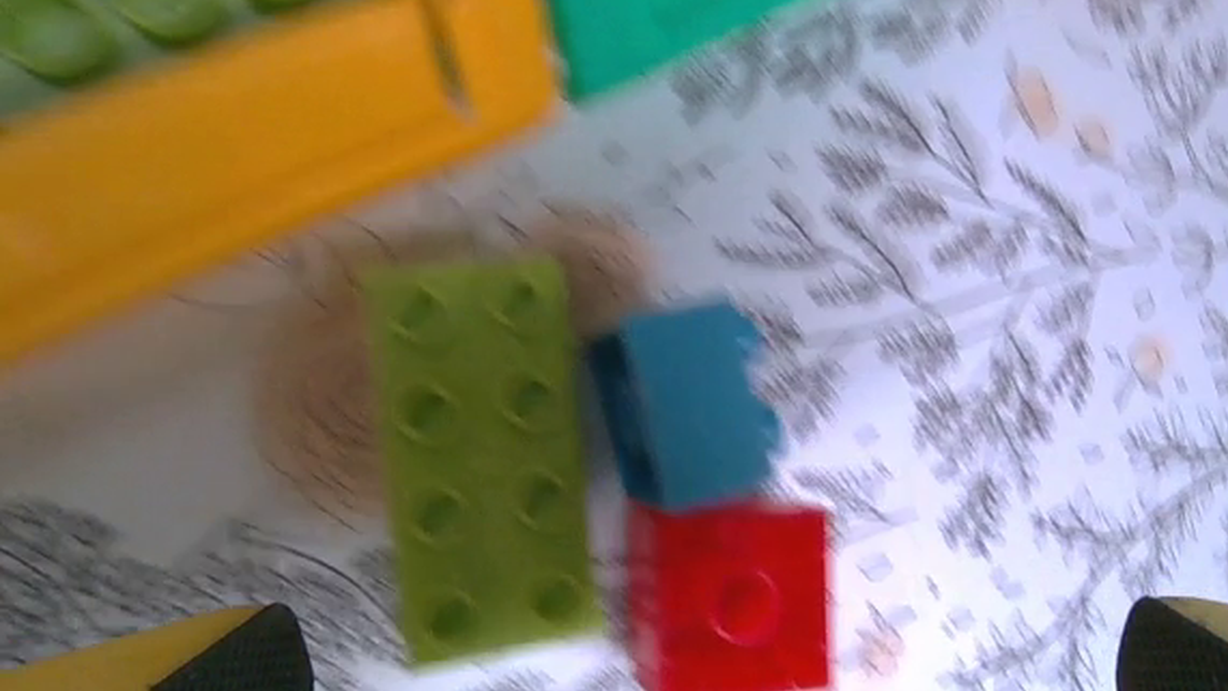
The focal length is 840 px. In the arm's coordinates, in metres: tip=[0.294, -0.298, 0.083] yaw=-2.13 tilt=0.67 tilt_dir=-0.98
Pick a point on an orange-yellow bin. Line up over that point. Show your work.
Orange-yellow bin: at (136, 184)
Where the gripper would land: (599, 569)
Offset right in the picture ≈ -0.070 m
Offset up in the picture ≈ 0.057 m
Picture right, in the arm's axes = (cos(yaw), sin(yaw)) = (cos(-2.13), sin(-2.13)) = (-0.531, -0.848)
Picture up, in the arm's axes = (-sin(yaw), cos(yaw)) = (0.848, -0.531)
Move = offset right × picture right + offset up × picture up = -0.070 × (-0.531, -0.848) + 0.057 × (0.848, -0.531) = (0.086, 0.029) m
Target = tip + move = (0.294, -0.298) + (0.086, 0.029) = (0.380, -0.269) m
Length of the move = √(0.086² + 0.029²) = 0.091 m
Lined up already (within 0.02 m)? 0.091 ≥ 0.02, so no
